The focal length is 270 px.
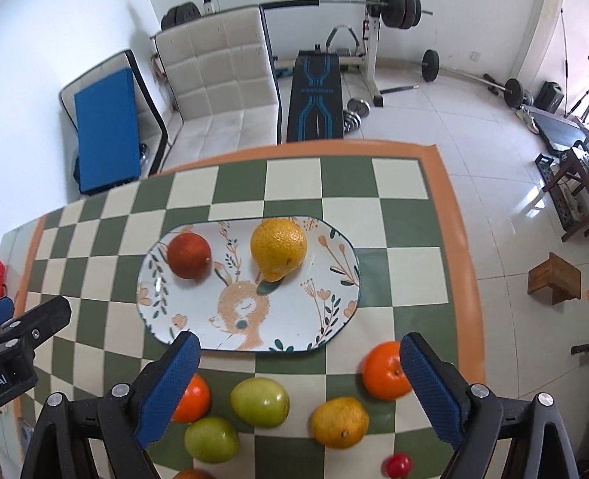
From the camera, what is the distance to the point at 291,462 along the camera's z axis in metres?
0.221

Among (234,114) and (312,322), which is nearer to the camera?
(312,322)

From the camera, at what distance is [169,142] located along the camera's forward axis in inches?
36.79

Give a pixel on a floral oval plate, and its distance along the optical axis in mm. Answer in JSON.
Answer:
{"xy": [198, 313], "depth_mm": 301}

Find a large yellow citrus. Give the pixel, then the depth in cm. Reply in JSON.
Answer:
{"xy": [278, 249], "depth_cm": 26.8}

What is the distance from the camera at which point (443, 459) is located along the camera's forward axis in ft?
0.642

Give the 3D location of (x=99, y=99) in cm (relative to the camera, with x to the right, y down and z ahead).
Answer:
(-73.3, -54.7, 69.5)

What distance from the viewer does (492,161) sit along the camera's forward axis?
1.288 meters

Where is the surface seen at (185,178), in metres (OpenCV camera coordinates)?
(-0.181, -0.104, 0.408)

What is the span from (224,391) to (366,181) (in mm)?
337

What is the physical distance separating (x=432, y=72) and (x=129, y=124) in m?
2.047

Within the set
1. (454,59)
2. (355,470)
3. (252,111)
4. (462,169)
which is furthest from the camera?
(454,59)

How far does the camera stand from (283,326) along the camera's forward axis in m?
0.284

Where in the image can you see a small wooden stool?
(554,279)

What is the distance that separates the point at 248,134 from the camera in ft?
2.872

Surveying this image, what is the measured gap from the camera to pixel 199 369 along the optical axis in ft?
0.912

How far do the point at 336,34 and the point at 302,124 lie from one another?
3.138ft

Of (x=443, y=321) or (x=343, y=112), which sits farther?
(x=343, y=112)

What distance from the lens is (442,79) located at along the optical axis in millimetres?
1724

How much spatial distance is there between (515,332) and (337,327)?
118.9 cm
